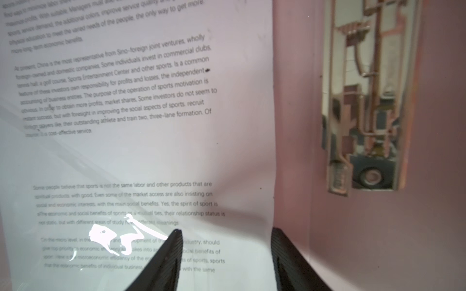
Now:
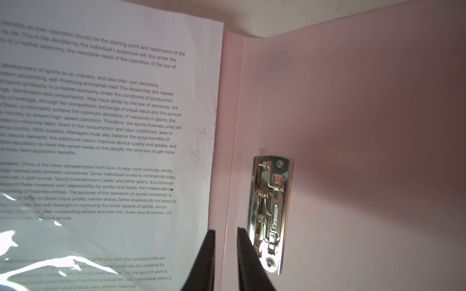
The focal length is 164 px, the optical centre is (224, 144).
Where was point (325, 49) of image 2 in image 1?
out of view
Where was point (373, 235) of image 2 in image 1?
out of view
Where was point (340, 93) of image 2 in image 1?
out of view
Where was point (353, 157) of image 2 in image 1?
out of view
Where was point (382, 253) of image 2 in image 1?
out of view
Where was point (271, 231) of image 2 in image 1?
moved
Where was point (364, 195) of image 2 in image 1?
out of view
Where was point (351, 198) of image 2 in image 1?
out of view
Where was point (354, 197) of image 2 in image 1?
out of view
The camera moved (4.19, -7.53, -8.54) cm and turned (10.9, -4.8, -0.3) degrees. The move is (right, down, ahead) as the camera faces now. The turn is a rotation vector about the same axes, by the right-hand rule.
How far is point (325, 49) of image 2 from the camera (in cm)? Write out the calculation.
Same point in image 1: out of view, so can't triangulate
Depth ≈ 12.8 cm
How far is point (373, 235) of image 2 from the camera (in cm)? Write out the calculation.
Same point in image 1: out of view, so can't triangulate
Depth ≈ 11.6 cm
